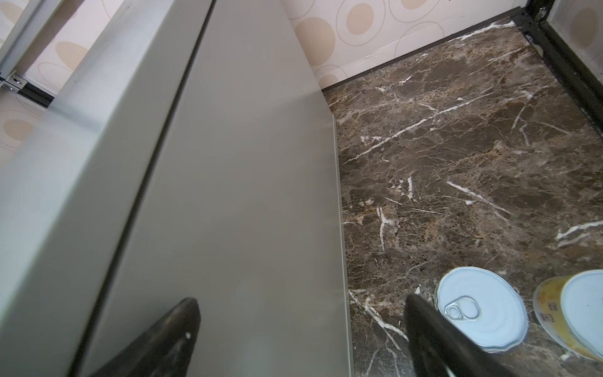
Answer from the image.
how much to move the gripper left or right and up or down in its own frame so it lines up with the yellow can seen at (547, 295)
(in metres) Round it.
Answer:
right: 0.26 and down: 0.11
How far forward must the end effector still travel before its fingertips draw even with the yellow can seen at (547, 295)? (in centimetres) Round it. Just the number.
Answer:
9
